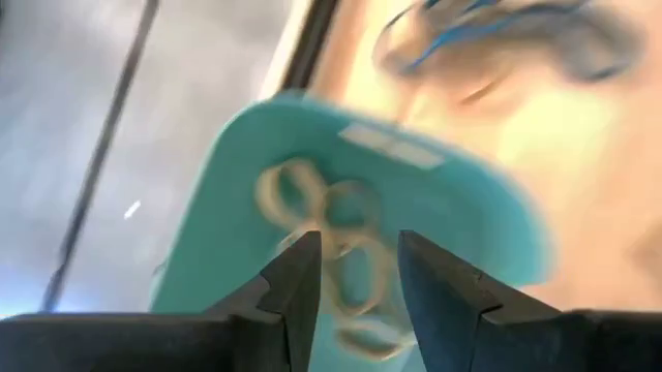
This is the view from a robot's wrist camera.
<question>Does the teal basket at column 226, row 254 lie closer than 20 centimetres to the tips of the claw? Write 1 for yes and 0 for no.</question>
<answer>1</answer>
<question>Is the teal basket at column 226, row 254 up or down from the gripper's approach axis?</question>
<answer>down</answer>
